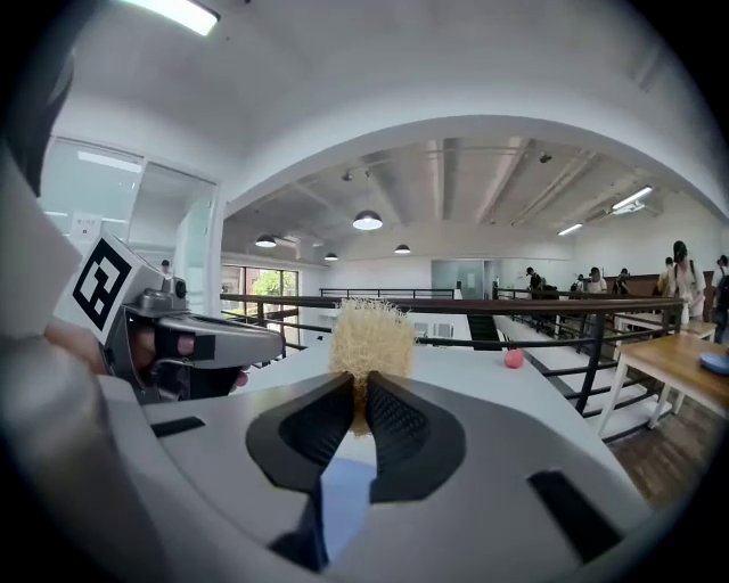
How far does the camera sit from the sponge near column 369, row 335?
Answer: 11.6 centimetres
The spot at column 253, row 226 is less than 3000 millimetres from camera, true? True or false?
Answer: False
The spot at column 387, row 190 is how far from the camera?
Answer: 399.4 centimetres
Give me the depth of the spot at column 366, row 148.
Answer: 110.6 centimetres
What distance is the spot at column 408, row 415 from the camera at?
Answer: 6.6 centimetres
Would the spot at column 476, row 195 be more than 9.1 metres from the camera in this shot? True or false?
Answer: False
